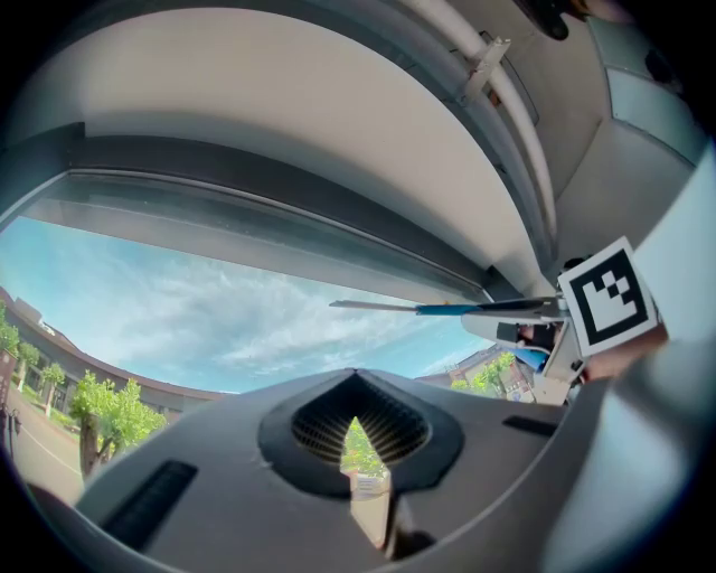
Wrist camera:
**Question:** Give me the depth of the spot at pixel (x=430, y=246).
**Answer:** approximately 509 mm

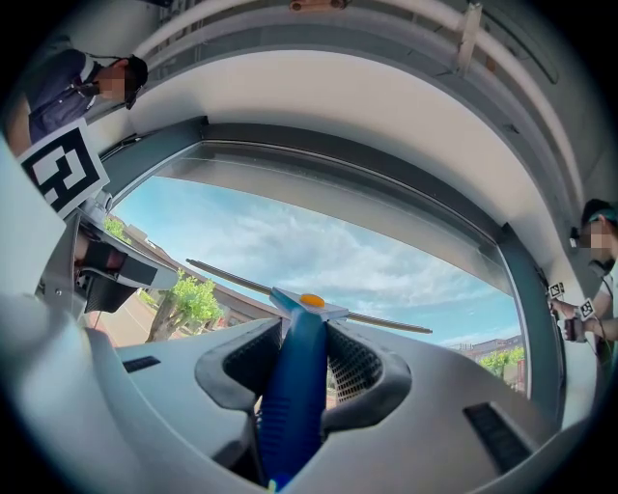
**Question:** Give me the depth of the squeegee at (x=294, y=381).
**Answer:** approximately 62 mm

